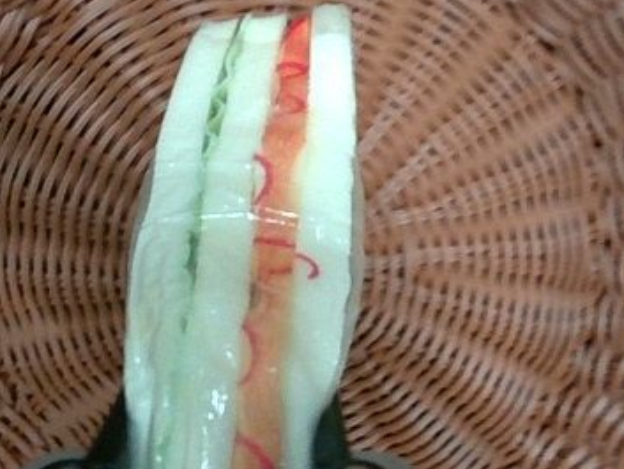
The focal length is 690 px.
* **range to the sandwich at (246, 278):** 15cm
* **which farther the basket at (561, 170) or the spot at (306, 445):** The basket at (561, 170)
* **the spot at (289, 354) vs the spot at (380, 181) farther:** The spot at (380, 181)
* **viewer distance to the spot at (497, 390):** 25cm
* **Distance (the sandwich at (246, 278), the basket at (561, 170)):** 13cm
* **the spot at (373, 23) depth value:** 22cm
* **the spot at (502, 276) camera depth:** 23cm
